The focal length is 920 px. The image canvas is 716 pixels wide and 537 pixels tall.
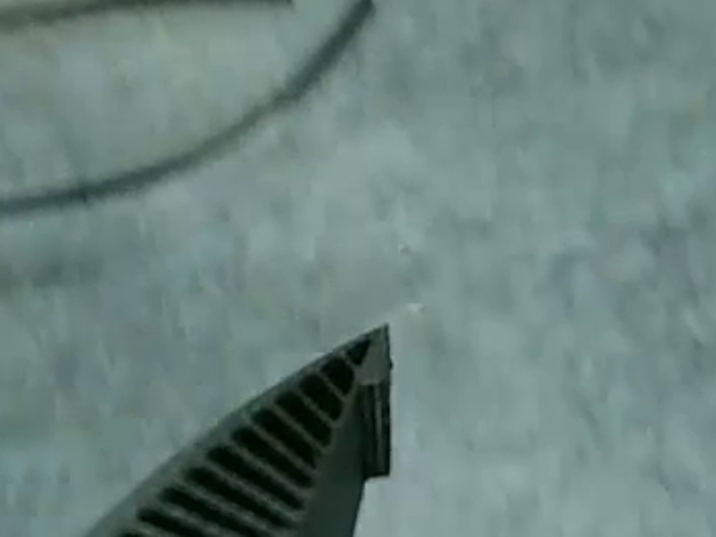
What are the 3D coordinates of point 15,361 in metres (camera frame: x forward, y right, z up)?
(0.261, -0.092, -0.025)

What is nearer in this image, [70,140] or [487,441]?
[487,441]

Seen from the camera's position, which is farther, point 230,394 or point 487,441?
point 230,394

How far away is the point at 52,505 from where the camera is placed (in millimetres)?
248

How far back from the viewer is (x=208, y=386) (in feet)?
0.791

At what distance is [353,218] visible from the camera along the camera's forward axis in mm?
238

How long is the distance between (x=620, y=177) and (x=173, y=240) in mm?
119

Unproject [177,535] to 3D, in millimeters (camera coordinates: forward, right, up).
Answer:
(93, -17, -26)

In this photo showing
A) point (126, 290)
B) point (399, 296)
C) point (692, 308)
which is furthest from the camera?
point (126, 290)

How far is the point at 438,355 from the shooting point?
22.3 cm

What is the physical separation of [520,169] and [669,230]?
0.129ft

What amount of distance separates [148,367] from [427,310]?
7.6cm

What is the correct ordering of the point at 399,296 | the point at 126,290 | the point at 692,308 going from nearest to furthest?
the point at 692,308, the point at 399,296, the point at 126,290

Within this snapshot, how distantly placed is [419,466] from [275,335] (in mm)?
50

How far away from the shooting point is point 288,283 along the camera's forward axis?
0.787ft

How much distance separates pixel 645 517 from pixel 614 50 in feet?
0.366

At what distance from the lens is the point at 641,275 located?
0.695 feet

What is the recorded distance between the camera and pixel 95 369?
25.3cm

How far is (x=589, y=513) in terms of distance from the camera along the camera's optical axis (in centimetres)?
20.6

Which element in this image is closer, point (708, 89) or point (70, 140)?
point (708, 89)

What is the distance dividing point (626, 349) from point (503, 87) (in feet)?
0.240

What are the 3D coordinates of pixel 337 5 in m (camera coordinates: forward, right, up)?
(0.254, -0.006, 0.073)

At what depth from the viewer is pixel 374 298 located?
232mm
